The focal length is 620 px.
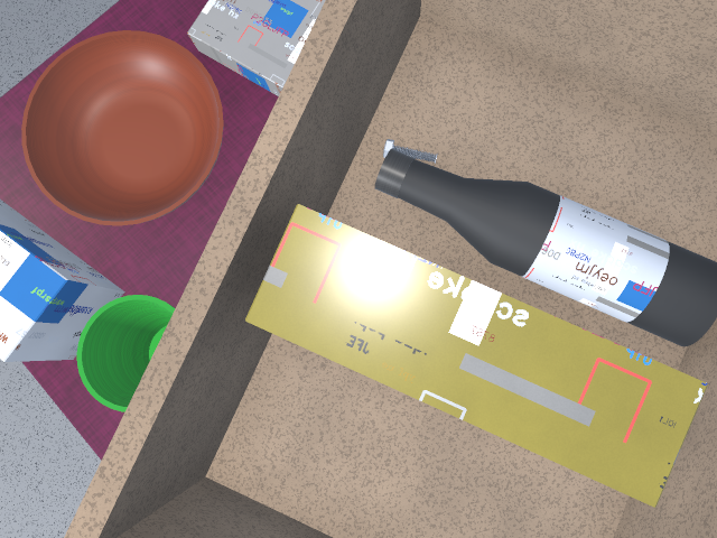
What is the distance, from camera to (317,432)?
0.44 metres

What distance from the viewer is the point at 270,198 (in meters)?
0.30

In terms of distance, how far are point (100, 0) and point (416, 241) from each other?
1.06 meters

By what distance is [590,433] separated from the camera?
0.27 m

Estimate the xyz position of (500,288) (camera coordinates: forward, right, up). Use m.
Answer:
(0.444, 0.102, -0.014)

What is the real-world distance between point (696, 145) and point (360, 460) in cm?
33.4

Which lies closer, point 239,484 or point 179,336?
point 179,336

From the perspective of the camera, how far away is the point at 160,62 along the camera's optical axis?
0.46 m

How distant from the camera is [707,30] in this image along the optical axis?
34.8cm

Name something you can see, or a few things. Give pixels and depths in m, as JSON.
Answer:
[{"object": "box", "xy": [477, 354], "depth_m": 0.277}, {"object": "bolt", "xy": [410, 151], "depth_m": 0.451}, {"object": "bottle", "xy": [569, 248], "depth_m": 0.386}]

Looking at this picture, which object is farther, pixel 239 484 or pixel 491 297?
pixel 239 484

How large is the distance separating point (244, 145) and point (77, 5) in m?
0.96

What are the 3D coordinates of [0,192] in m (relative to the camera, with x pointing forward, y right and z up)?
(0.477, -0.267, 0.057)

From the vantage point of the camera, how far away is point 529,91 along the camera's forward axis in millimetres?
461

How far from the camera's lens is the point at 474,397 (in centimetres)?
27.6

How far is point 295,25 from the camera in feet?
1.48

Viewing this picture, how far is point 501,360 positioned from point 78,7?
4.065 ft
